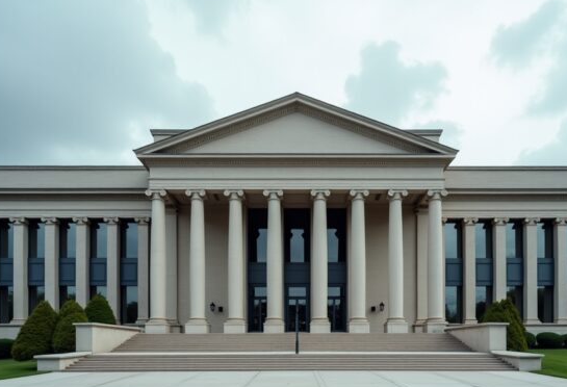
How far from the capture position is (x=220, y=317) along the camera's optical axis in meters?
44.8

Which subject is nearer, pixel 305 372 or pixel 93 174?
pixel 305 372

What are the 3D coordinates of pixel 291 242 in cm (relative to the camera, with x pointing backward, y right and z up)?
(-4635, 67, -384)

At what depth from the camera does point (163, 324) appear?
39.7 metres

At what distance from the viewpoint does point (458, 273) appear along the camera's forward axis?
46015mm

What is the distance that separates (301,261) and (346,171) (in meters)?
9.47

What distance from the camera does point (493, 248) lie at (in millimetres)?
45636

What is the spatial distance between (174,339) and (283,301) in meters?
11.4

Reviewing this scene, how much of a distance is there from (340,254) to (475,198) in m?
11.3

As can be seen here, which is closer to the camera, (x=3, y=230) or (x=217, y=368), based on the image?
(x=217, y=368)

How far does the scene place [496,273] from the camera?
45.1 meters

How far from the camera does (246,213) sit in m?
44.6

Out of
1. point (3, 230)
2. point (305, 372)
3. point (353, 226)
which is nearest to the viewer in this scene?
point (305, 372)

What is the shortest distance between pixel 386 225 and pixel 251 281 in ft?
36.7

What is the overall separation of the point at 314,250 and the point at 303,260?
613cm

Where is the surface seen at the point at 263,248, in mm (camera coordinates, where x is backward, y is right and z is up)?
(-46441, -1519, -4245)

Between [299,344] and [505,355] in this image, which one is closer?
[505,355]

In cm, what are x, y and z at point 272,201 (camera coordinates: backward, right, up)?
(-4028, -76, -52)

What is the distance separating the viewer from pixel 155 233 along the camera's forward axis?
4006 cm

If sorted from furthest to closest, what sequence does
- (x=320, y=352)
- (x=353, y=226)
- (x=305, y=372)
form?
(x=353, y=226) → (x=320, y=352) → (x=305, y=372)

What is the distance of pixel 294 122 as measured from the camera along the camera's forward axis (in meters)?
40.9

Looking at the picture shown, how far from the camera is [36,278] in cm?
4659

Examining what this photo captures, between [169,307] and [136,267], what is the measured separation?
4.88 m
